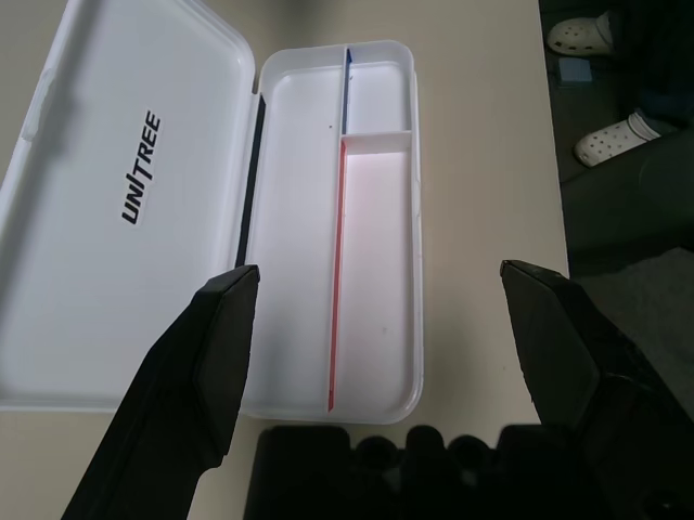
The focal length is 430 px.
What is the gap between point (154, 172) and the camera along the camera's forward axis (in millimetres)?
181

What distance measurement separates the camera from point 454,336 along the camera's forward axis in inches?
7.51

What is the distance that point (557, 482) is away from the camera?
60 mm

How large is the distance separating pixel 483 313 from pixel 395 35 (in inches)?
7.00

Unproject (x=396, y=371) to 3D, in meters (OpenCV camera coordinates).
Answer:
(0.022, 0.048, 0.187)

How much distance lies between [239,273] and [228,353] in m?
0.024

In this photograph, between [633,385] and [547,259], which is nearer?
[633,385]

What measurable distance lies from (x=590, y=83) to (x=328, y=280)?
43.49 inches

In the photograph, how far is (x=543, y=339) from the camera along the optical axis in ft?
0.325

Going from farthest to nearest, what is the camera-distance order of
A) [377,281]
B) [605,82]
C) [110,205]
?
[605,82], [377,281], [110,205]

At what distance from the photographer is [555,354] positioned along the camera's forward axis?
9.3cm

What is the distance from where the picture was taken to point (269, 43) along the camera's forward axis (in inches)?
10.51

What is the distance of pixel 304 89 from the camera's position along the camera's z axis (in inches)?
9.65

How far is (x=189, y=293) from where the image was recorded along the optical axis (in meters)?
0.186

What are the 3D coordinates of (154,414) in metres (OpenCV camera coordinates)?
(-0.033, 0.026, 0.073)

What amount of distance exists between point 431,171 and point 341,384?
4.58 inches

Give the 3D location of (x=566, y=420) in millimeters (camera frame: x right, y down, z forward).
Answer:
(45, 32, 87)

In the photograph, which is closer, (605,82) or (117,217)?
(117,217)

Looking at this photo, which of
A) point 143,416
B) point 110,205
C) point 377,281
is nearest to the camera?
point 143,416

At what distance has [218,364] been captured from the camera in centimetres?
9.1

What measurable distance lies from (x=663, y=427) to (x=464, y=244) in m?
0.144

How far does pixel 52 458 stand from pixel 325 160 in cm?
18.6

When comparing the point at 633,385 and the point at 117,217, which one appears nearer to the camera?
the point at 633,385
